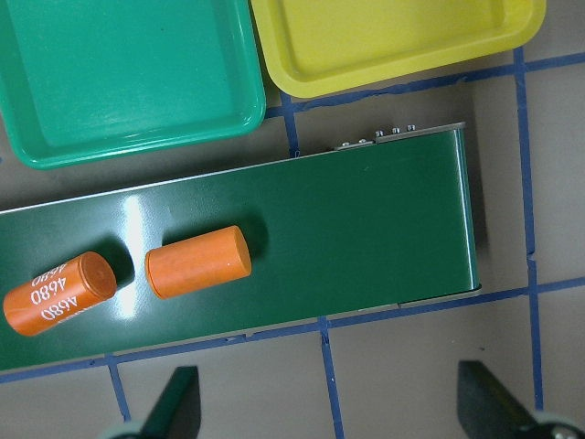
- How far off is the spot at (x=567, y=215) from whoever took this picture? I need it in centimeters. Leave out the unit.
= 45.5
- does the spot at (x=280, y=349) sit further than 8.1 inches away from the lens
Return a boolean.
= True
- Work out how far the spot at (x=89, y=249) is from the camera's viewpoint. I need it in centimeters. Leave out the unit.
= 38.7
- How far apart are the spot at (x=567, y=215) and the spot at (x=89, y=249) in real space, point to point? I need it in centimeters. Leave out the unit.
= 48.6
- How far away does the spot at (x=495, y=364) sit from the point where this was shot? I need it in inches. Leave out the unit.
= 19.3
